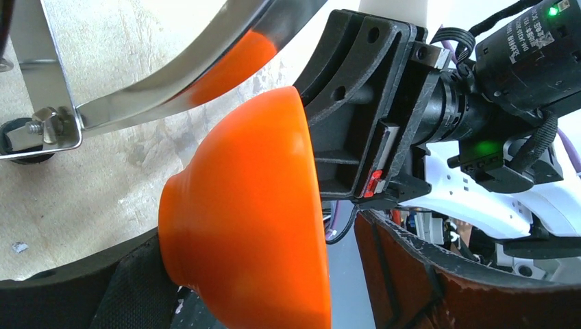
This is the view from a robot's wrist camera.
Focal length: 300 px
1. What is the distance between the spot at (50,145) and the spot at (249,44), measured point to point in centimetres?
9.0 cm
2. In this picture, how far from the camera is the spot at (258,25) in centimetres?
6.6 cm
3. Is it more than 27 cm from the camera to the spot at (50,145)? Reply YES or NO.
NO
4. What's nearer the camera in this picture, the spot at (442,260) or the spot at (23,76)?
the spot at (442,260)
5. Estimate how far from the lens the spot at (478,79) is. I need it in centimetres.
19.3 cm
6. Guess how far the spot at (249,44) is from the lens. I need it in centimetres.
7.1 cm
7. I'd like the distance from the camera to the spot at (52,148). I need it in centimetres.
10.8 cm
